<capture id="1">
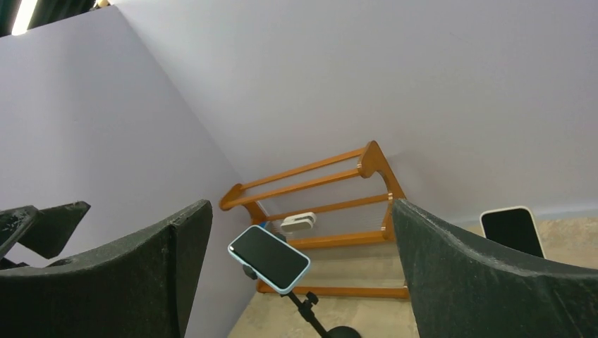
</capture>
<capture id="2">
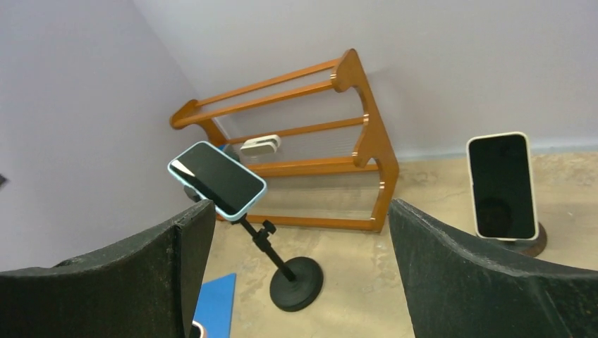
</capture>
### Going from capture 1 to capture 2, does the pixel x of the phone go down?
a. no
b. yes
a.

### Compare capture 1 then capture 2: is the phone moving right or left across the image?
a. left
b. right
b.

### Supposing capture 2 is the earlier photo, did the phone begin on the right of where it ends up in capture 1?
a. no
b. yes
b.

